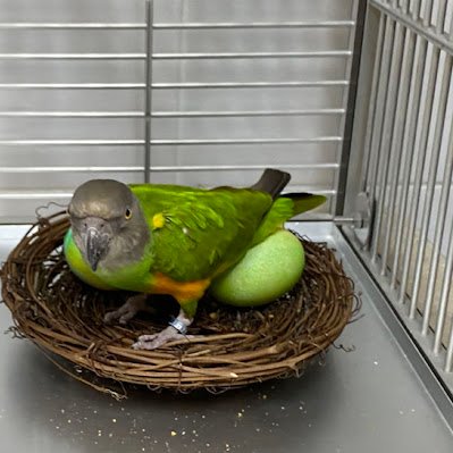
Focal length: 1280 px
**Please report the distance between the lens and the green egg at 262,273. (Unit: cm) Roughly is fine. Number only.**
98

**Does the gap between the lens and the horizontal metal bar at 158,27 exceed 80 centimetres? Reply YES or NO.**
YES

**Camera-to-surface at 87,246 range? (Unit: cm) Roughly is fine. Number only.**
88

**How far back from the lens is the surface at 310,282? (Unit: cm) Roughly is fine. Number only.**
102

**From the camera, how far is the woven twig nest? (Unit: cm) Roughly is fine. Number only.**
89

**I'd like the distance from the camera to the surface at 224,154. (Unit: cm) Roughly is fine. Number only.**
120

